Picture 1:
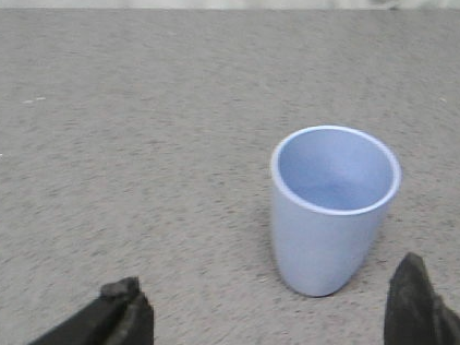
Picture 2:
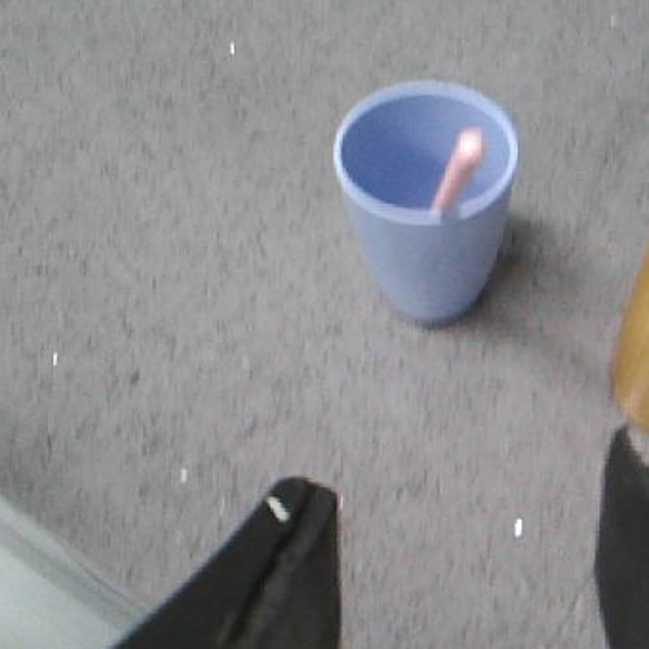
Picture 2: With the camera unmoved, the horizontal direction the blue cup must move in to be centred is left.
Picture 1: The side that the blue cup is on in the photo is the right.
